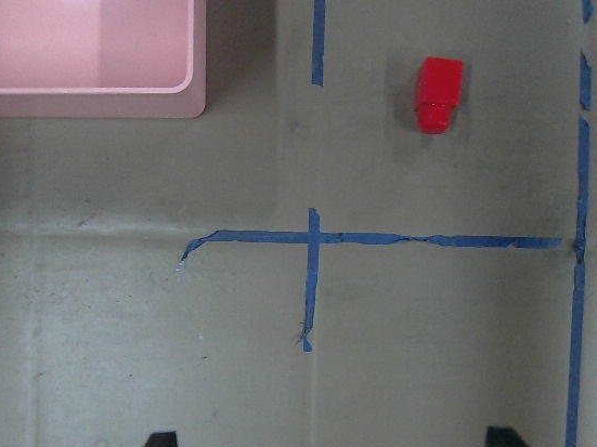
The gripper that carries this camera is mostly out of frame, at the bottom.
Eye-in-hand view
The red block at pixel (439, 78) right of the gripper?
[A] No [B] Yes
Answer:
B
